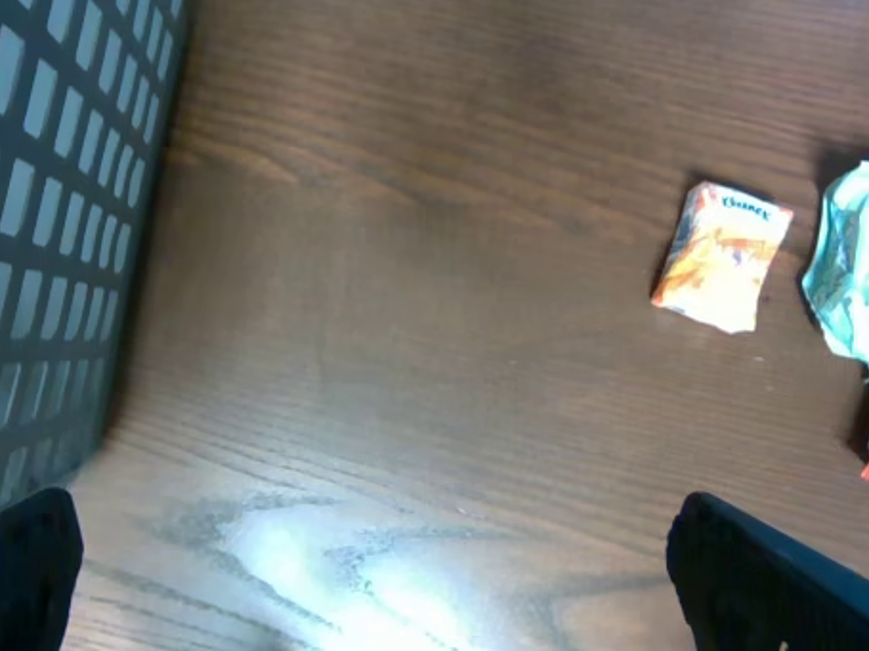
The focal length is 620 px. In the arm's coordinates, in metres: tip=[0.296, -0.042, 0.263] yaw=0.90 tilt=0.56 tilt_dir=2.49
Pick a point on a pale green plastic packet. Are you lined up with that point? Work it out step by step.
Pale green plastic packet: pixel (864, 277)
Spot straight below the gripper: (372, 415)
Error right in the image ≈ 0.264 m
Error up in the image ≈ 0.077 m
Image right, in the arm's axes = (cos(yaw), sin(yaw)) = (cos(0.90), sin(0.90)) = (0.622, 0.783)
Image up, in the arm's axes = (-sin(yaw), cos(yaw)) = (-0.783, 0.622)
Move = error right * image right + error up * image up = 0.264 * (0.622, 0.783) + 0.077 * (-0.783, 0.622) = (0.104, 0.255) m
Target = tip + move = (0.296, -0.042) + (0.104, 0.255) = (0.400, 0.213) m
Length of the move = sqrt(0.104^2 + 0.255^2) = 0.275 m
Lined up (within 0.02 m)? 0.275 >= 0.02, so no
